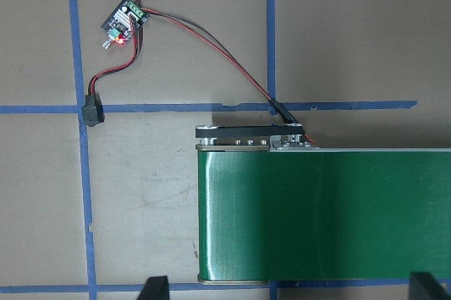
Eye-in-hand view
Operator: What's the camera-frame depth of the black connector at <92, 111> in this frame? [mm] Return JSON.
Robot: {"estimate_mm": 475}
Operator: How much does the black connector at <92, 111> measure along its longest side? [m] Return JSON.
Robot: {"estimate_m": 0.04}
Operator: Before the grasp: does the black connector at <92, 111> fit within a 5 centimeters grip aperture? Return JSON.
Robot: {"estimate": true}
